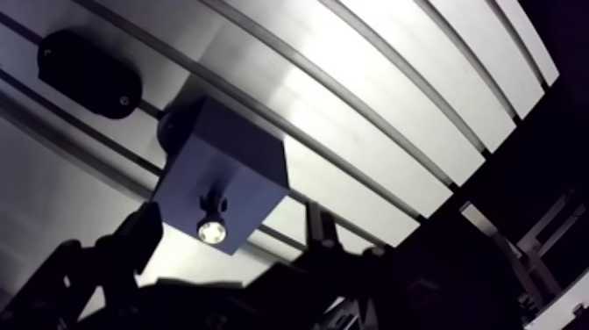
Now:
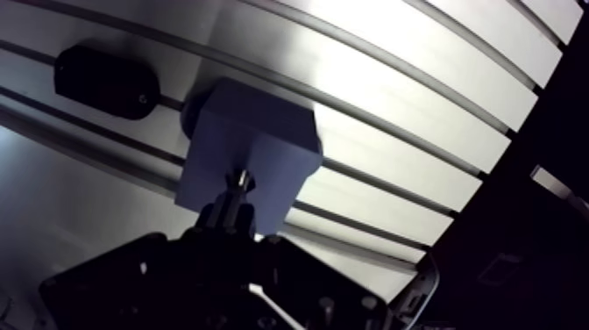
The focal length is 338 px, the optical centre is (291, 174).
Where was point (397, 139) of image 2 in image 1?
[352, 178]
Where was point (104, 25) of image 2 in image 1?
[100, 17]
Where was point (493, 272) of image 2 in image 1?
[410, 295]
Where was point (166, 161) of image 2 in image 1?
[133, 163]
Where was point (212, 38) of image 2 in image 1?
[204, 56]
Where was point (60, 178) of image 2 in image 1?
[22, 159]
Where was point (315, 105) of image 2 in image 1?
[285, 137]
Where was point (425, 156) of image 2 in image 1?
[374, 196]
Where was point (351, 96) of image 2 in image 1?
[319, 135]
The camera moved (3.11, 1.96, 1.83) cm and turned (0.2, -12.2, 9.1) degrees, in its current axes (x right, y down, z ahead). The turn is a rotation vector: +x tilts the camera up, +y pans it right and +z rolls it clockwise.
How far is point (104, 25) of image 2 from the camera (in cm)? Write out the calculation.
Same point in image 1: (100, 17)
Lens distortion: too large to triangulate
Depth: about 22.0 cm
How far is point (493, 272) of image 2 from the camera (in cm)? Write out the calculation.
Same point in image 1: (410, 295)
Lens distortion: too large to triangulate
Depth: about 180.4 cm
